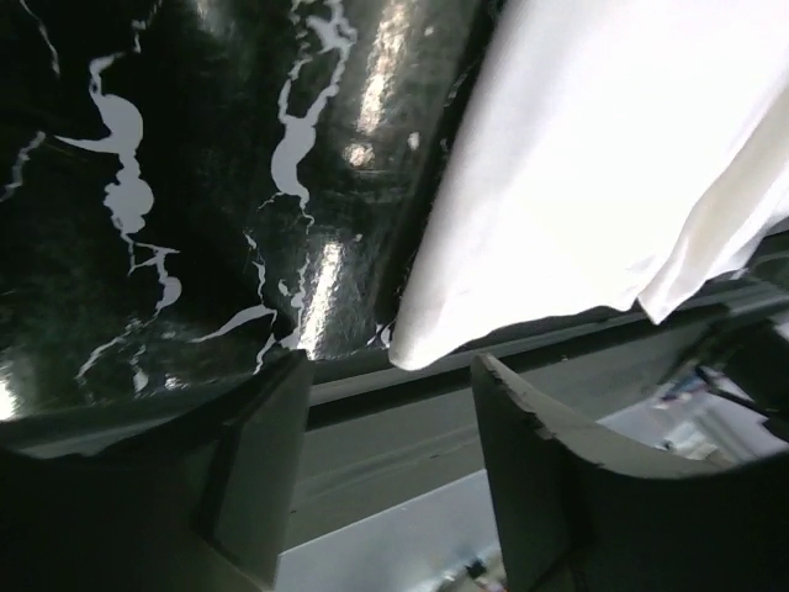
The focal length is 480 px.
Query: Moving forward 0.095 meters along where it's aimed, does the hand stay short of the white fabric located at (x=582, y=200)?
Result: no
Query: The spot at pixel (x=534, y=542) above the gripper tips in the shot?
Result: no
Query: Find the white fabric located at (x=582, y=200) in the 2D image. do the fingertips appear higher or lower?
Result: lower
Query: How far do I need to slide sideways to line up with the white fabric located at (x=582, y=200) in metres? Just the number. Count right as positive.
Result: 0.065
